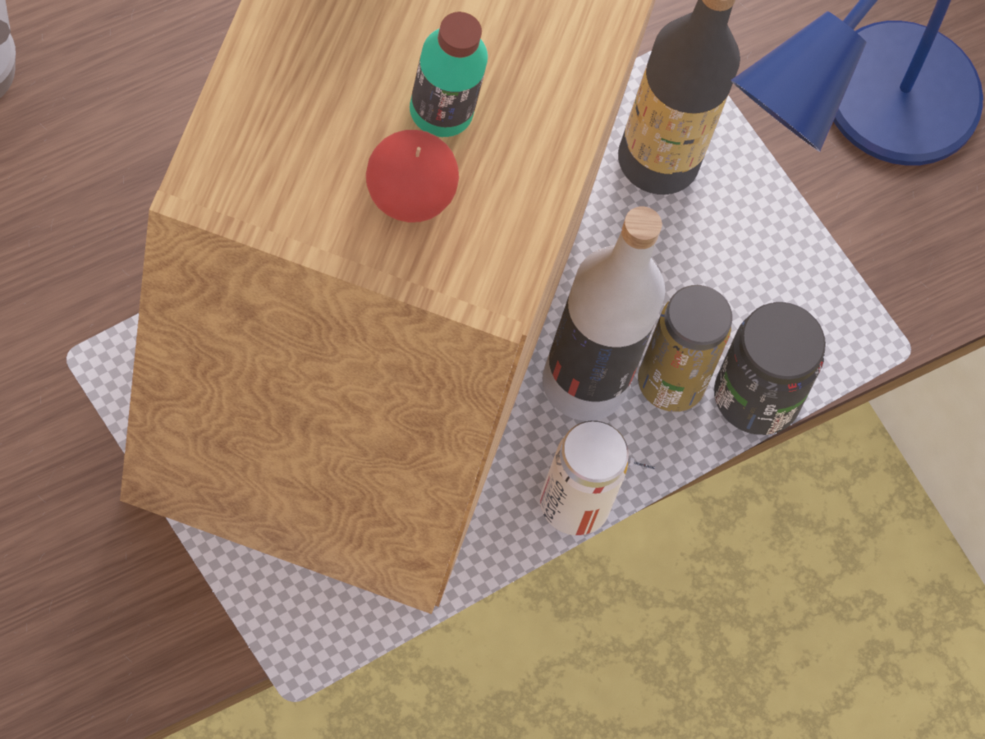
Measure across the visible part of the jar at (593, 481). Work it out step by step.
Actual size ≈ 6.0 cm
Edge pixels: (551, 464), (618, 491)
Apparent size = sqrt((618 - 551)^2 + (491 - 464)^2) = 72 px
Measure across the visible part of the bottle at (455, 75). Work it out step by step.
Actual size ≈ 4.7 cm
Edge pixels: (418, 66), (482, 82)
Apparent size = sqrt((482 - 418)^2 + (82 - 66)^2) = 66 px
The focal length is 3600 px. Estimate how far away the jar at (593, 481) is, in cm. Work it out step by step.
Depth = focal length * actual size / apparent size = 3600 * 6.0 / 72 = 300.0 cm
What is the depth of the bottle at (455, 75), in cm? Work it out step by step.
Depth = focal length * actual size / apparent size = 3600 * 4.7 / 66 = 256.4 cm
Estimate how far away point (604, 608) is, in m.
4.084
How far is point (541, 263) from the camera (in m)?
2.593
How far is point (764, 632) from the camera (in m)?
4.098
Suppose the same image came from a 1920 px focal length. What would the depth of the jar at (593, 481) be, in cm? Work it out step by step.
Depth = focal length * actual size / apparent size = 1920 * 6.0 / 72 = 160.0 cm
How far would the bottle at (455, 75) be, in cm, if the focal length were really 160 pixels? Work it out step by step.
Depth = focal length * actual size / apparent size = 160 * 4.7 / 66 = 11.4 cm
